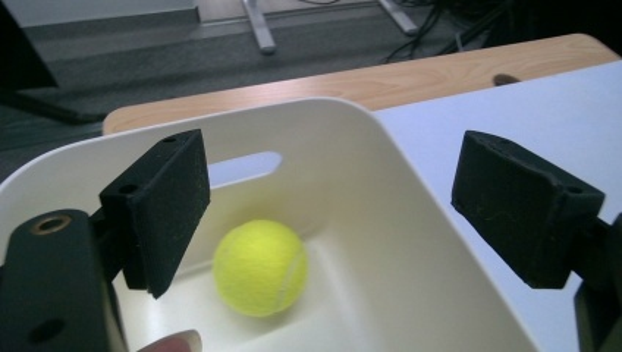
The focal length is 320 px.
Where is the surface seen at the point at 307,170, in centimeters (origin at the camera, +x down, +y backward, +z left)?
(-0.3, -22.0, 0.1)

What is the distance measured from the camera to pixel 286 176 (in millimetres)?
222

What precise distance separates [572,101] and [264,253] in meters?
0.480

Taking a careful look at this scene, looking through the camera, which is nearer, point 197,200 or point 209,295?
point 197,200

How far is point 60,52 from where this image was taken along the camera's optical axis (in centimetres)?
133.5

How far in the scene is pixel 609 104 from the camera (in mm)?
439

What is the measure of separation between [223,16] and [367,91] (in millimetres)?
1465

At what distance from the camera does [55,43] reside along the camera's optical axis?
1362 mm

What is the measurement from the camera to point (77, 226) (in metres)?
0.065

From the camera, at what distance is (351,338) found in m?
0.238

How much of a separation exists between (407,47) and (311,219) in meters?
1.598

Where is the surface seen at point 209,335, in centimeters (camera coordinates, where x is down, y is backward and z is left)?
(11.8, -23.2, 7.4)

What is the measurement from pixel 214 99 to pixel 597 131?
49.1 centimetres

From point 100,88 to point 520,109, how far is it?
4.610ft

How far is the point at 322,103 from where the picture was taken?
0.580ft

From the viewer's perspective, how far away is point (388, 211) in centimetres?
18.1

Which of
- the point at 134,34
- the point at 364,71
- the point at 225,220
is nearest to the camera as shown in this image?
the point at 225,220

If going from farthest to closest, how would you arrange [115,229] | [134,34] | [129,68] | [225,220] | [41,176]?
1. [134,34]
2. [129,68]
3. [225,220]
4. [41,176]
5. [115,229]

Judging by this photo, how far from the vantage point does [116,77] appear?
1289 millimetres

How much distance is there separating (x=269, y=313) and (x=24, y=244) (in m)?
0.179

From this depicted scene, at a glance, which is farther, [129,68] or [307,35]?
[307,35]

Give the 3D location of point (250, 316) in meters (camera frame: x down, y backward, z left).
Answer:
(0.108, -0.242, 0.045)
